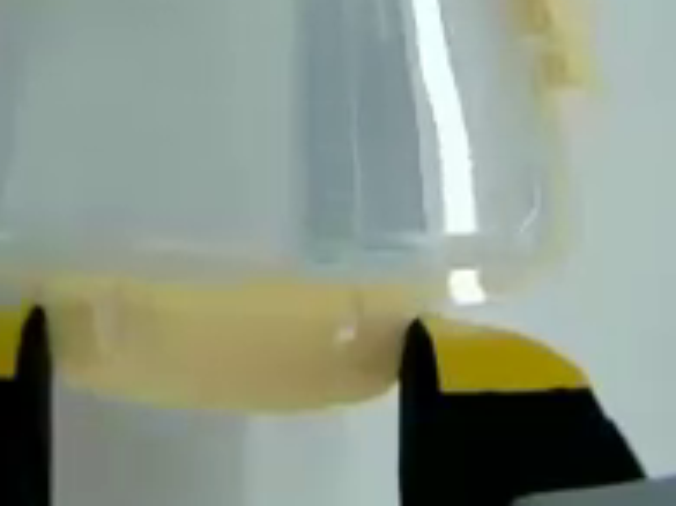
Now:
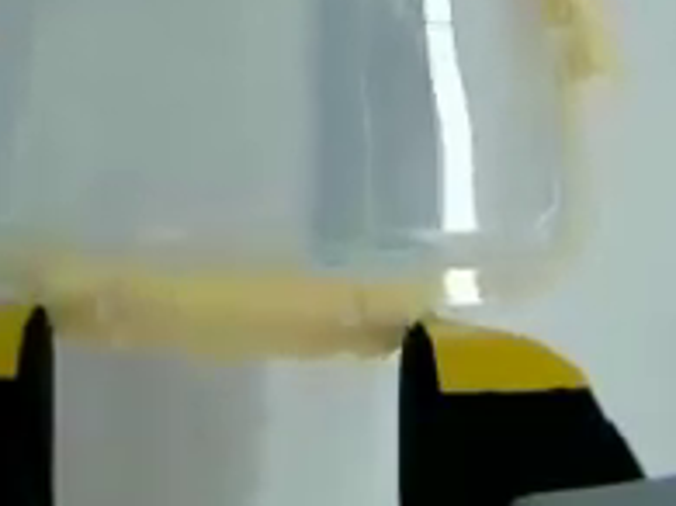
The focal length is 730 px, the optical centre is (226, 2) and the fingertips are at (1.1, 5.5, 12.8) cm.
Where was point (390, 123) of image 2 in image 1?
[376, 135]
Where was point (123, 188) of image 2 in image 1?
[117, 201]
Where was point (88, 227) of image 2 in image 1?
[84, 237]
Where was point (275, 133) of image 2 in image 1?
[253, 147]
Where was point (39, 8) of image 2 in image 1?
[30, 34]
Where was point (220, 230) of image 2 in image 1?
[213, 238]
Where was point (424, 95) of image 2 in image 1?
[412, 108]
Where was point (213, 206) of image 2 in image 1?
[205, 216]
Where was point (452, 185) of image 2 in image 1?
[448, 190]
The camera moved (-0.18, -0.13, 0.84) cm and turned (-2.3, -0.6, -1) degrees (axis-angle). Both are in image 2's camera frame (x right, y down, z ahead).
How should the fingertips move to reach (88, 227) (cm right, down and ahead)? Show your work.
Match in image 1: (84, 237)
Lens distortion: too large to triangulate
Estimated depth ≈ 17.5 cm
Right of the camera ≈ -3.5 cm
Down from the camera ≈ 5.6 cm
From the fingertips = (right, down, depth) - fingertips = (-3.5, 5.6, 17.5) - (1.1, 5.5, 12.8) = (-4.6, 0.1, 4.7) cm
Between the fingers? no
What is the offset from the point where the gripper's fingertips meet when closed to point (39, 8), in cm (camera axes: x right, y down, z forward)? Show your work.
Match in image 1: (30, 34)
Lens distortion: small
Corrected for the turn = (30, 34) rotated by (2.3, 0.6, 1) degrees = (38, 1)
Disparity in y = 1 - 8 = -7 px, too small to triangulate
Estimated depth ≈ 20.7 cm
Right of the camera = (x - centre x) * depth / focal length = (39 - 226) * 20.7 / 730 = -5.3 cm
Down from the camera = (y - centre y) * depth / focal length = (8 - 2) * 20.7 / 730 = 0.2 cm
From the fingertips = (right, down, depth) - fingertips = (-5.3, 0.2, 20.7) - (1.1, 5.5, 12.8) = (-6.4, -5.3, 7.9) cm
Between the fingers? no
